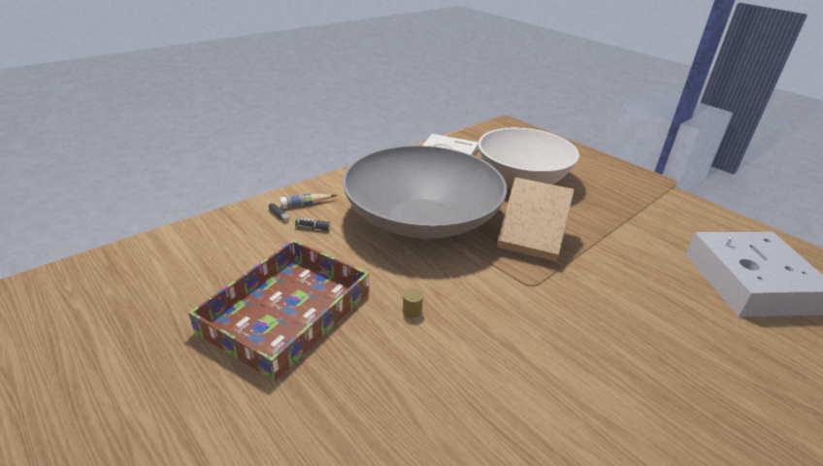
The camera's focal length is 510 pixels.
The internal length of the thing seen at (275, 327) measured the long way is 15.9 centimeters.
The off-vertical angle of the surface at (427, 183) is 58 degrees.
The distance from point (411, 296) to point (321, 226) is 20.6 centimeters.
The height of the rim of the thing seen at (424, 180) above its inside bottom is 6.1 centimeters.
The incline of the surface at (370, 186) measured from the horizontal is 38 degrees.
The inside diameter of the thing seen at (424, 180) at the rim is 22.9 centimeters.
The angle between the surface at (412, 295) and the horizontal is 0 degrees.
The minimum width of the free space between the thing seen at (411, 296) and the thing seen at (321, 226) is 18.5 centimeters.
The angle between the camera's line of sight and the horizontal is 35 degrees.
